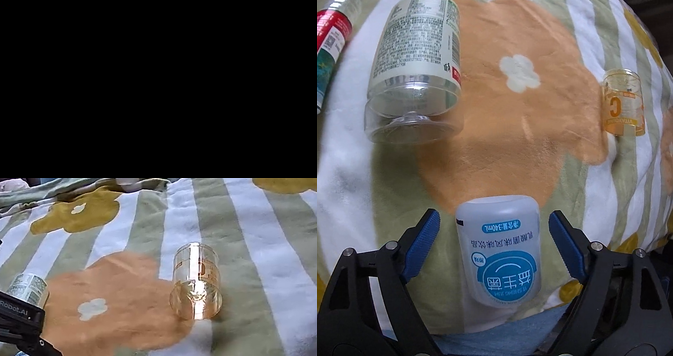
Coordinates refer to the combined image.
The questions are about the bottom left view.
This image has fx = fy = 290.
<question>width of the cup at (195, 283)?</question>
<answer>5.3 centimeters</answer>
